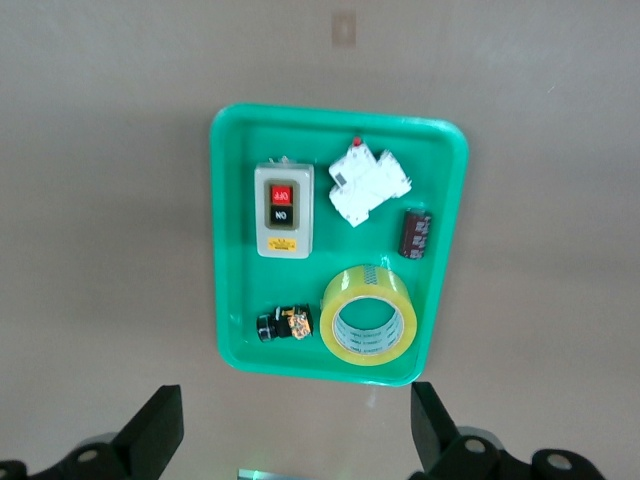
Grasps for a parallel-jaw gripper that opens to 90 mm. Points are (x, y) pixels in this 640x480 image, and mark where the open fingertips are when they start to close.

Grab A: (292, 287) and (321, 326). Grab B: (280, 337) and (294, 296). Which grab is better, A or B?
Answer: B

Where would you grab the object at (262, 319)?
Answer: [[282, 289], [285, 343]]

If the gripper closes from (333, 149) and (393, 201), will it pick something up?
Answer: Yes

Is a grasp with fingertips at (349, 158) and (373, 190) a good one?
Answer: No

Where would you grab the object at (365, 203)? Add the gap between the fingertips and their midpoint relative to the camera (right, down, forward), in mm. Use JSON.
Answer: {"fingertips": [[332, 151], [395, 200]], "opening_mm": 87, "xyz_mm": [44, -73, 419]}

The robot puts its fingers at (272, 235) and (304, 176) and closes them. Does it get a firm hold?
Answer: No

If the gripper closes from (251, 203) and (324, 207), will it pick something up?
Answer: Yes

